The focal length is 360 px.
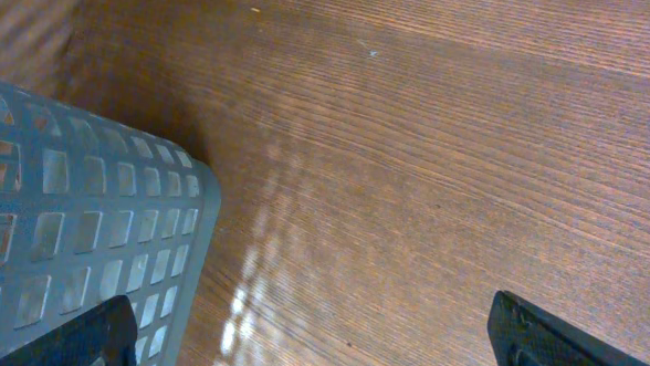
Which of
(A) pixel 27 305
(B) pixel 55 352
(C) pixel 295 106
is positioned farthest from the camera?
(C) pixel 295 106

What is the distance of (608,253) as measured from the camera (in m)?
0.229

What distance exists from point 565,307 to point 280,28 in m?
0.314

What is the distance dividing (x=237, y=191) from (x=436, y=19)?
223 mm

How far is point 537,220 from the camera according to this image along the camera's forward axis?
0.245m

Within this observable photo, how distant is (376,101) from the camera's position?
0.958 ft

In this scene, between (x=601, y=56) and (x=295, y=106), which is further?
(x=295, y=106)

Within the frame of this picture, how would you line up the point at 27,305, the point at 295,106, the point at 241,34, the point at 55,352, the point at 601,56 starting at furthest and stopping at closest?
1. the point at 241,34
2. the point at 295,106
3. the point at 601,56
4. the point at 27,305
5. the point at 55,352

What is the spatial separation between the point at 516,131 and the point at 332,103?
5.59 inches

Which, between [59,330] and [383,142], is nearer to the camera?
[59,330]

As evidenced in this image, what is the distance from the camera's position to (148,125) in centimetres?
38.6

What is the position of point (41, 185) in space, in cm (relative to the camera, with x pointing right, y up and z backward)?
(-13.7, -0.1, -16.8)

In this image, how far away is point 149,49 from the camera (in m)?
0.392

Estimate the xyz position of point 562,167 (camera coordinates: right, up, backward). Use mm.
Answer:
(158, 10, -242)

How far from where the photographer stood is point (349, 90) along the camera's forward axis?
11.86 inches

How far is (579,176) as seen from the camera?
0.238 metres

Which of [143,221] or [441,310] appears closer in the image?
[143,221]

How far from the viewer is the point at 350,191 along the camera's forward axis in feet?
0.969

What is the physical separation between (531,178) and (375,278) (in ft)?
0.435

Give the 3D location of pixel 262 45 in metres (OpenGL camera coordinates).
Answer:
(-0.059, 0.129, -0.337)

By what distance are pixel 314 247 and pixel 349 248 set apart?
31 mm

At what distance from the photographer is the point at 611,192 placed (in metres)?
0.231

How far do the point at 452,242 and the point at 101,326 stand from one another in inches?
9.26
